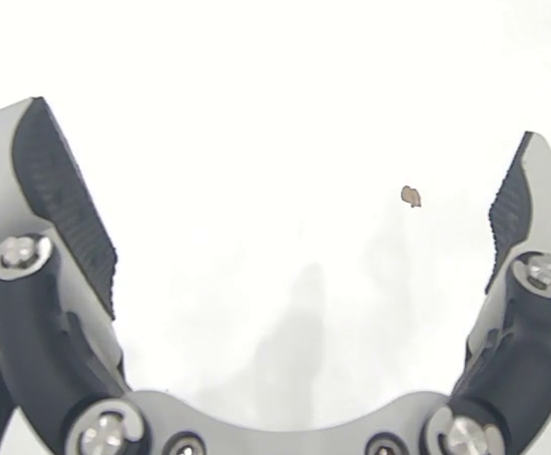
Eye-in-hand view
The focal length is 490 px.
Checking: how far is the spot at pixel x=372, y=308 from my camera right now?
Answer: approximately 0.247 m
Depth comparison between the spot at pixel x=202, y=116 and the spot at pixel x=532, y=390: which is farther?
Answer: the spot at pixel x=202, y=116
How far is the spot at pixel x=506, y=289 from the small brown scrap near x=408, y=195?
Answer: approximately 0.194 m
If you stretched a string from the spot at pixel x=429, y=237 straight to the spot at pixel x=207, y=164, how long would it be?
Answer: approximately 0.126 m
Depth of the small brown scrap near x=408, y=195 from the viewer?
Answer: approximately 0.274 m
